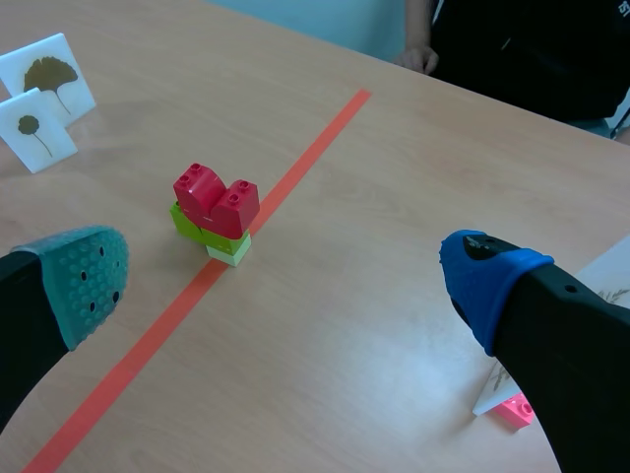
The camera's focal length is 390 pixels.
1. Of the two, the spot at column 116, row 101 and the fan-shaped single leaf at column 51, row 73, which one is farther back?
It would be the spot at column 116, row 101.
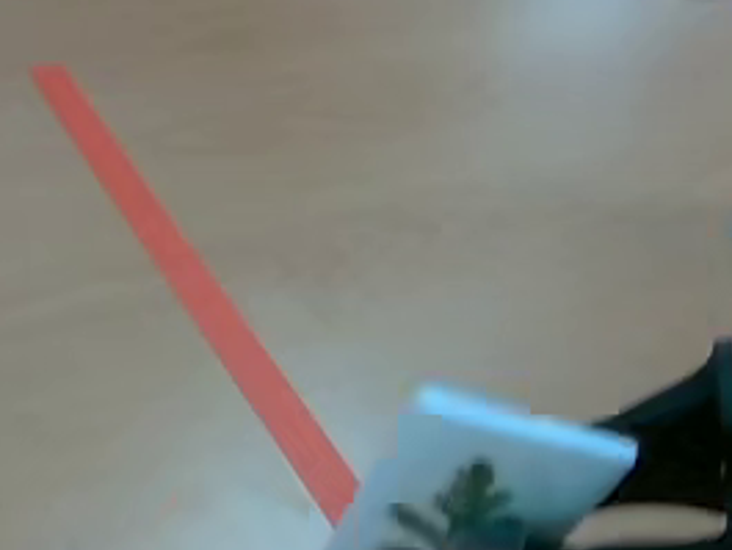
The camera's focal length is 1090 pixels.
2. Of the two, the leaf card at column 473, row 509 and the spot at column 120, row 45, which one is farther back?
It would be the spot at column 120, row 45.
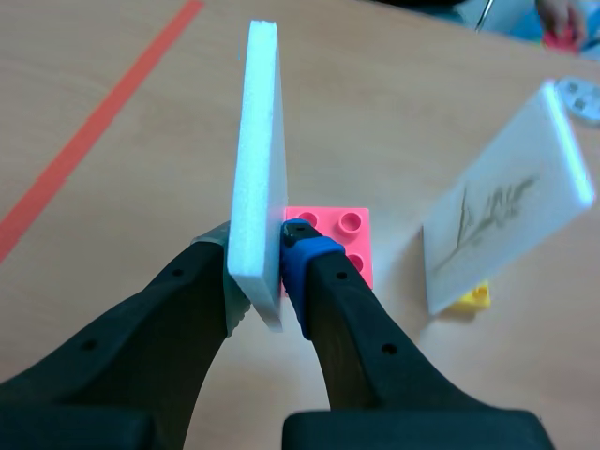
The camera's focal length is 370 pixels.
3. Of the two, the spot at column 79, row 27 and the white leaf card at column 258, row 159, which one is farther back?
It would be the spot at column 79, row 27.
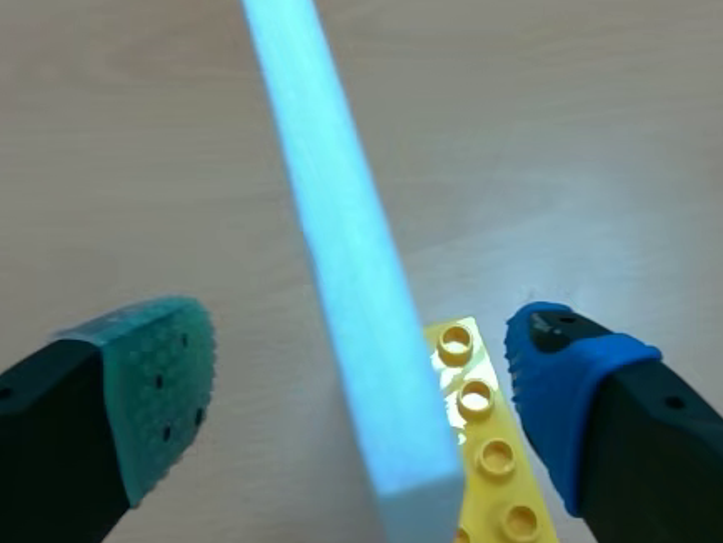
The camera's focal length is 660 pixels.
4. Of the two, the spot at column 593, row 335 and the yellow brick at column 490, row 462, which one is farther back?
It would be the yellow brick at column 490, row 462.
